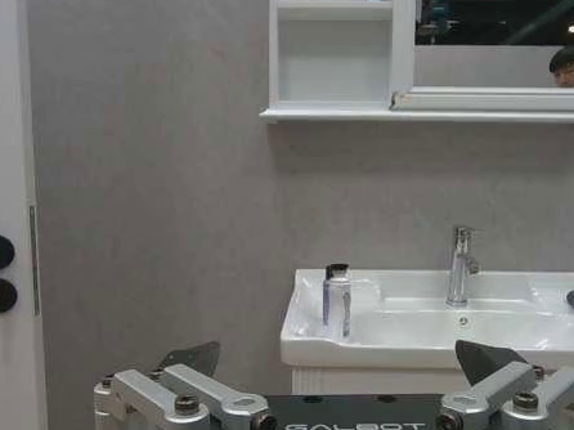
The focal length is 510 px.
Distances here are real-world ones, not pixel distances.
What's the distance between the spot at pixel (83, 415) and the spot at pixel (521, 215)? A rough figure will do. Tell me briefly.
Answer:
Just about 4 ft.
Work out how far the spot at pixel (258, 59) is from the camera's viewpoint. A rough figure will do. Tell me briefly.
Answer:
Approximately 4 ft.
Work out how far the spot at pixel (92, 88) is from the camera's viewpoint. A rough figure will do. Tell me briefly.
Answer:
4 ft, roughly.
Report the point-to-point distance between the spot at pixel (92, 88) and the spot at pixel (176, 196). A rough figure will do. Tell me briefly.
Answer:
I get 1 ft.
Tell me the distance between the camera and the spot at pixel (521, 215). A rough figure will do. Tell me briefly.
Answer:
Roughly 4 ft from the viewpoint.
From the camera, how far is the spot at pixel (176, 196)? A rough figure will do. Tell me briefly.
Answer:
The depth is 4 ft.
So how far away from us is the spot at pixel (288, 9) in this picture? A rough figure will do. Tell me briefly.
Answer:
4 ft.
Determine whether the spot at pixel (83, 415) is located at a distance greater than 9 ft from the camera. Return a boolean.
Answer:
False
